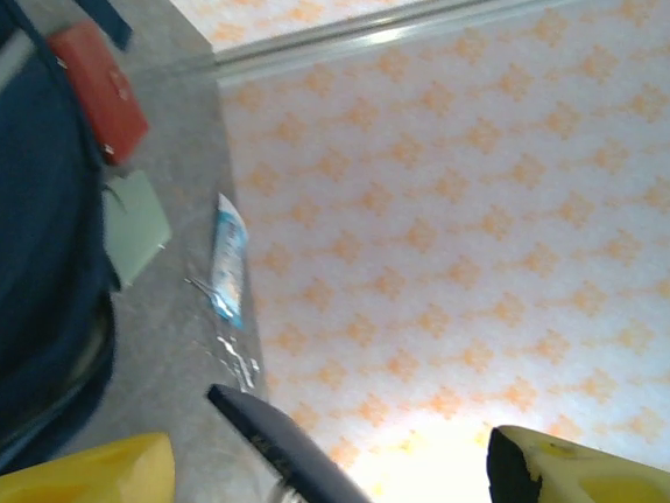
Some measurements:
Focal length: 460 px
**Determine the left-right offset of the bag at [37, 320] from the fingertips. Measure in inches.**
left by 5.9

**Looking down the gripper's axis, how far ahead of the tips is the bag at [37, 320] in inches?**
5.0

